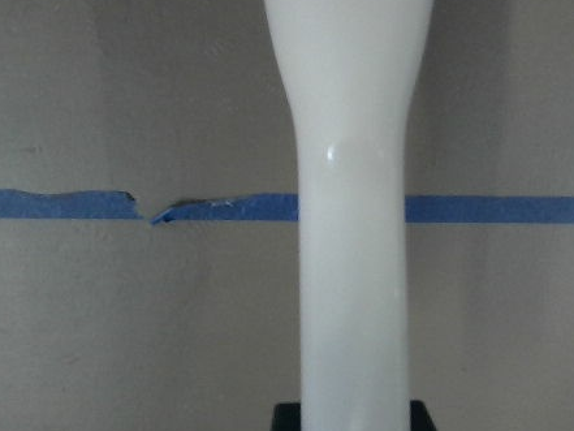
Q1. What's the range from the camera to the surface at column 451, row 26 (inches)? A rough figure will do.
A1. approximately 7 in

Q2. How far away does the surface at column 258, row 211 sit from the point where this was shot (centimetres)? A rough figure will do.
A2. approximately 20 cm

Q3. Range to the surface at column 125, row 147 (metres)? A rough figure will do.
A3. approximately 0.20 m

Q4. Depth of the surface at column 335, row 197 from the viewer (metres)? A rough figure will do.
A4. approximately 0.13 m

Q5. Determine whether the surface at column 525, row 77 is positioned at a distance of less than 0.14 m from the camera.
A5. no

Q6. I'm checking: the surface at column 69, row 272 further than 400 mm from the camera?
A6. no

